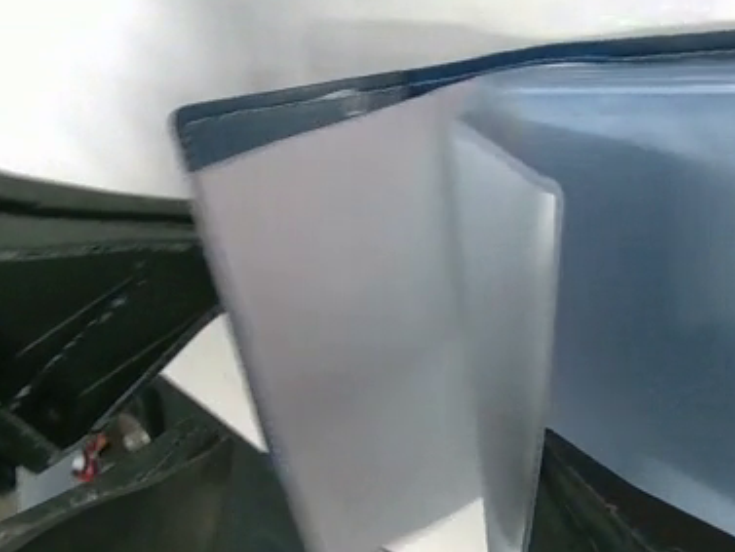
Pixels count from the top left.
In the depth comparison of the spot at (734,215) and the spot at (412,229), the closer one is the spot at (734,215).
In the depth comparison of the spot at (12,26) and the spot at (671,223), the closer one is the spot at (671,223).
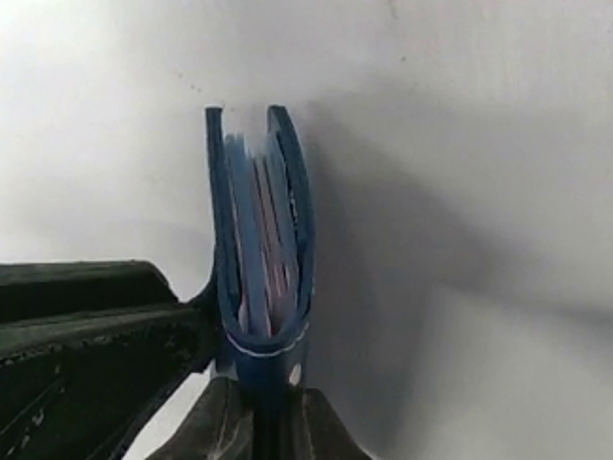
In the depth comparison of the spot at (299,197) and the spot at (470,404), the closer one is the spot at (299,197).
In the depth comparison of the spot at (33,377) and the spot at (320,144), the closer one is the spot at (33,377).
